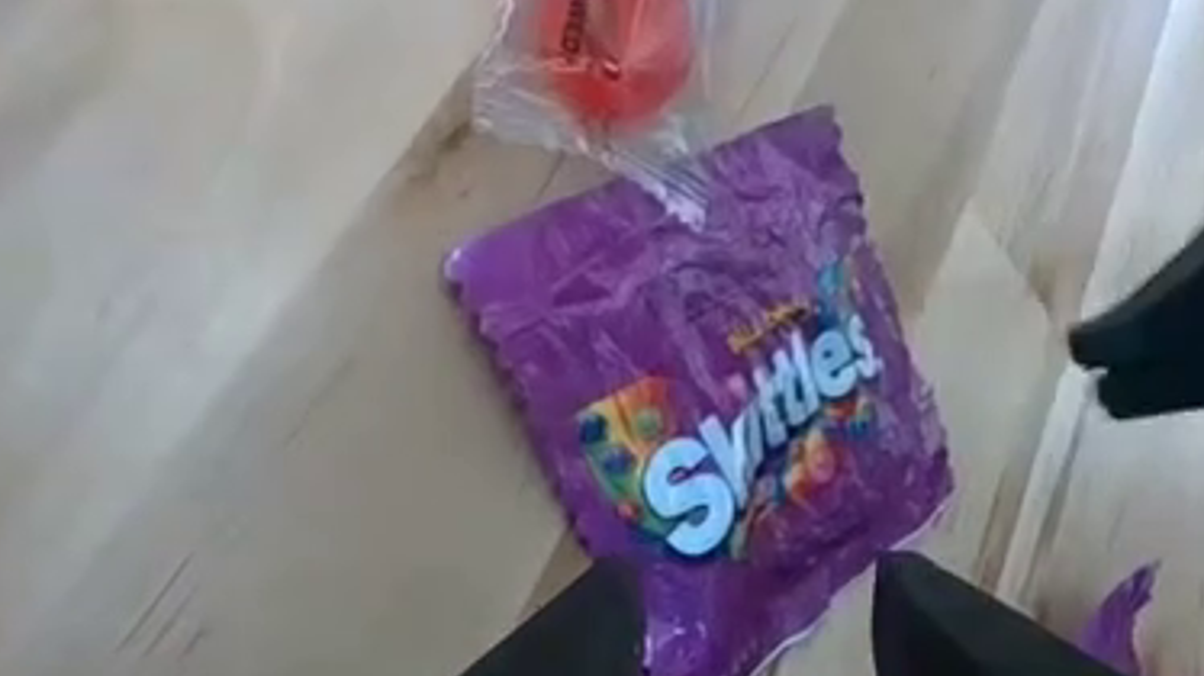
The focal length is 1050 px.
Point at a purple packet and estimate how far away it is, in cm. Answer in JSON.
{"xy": [716, 384], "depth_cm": 14.7}
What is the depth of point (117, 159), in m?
0.10
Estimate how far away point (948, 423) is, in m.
0.19
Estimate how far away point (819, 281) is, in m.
0.17
